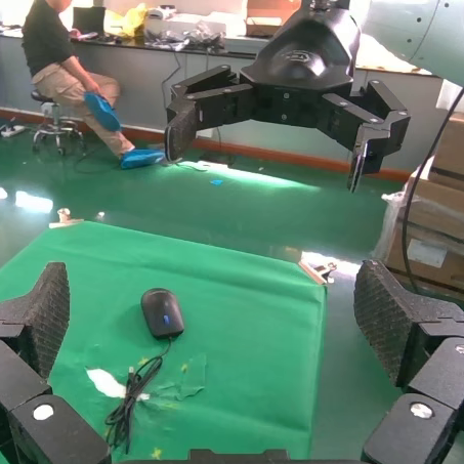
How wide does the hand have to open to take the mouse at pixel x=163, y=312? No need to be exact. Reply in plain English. The width of the mouse at pixel x=163, y=312 is 65 mm.
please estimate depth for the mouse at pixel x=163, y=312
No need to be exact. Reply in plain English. From the lens, the mouse at pixel x=163, y=312 is about 748 mm away.
